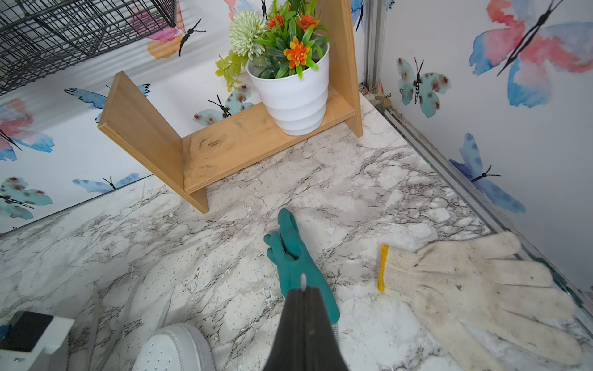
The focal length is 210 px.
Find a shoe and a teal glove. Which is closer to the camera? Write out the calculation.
Shoe: at (176, 349), depth: about 25.9 cm
Teal glove: at (289, 255), depth: about 31.2 cm
Depths: 25.9 < 31.2
Answer: shoe
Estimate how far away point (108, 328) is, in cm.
34.2
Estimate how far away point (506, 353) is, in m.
0.233
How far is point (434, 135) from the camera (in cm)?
44.0
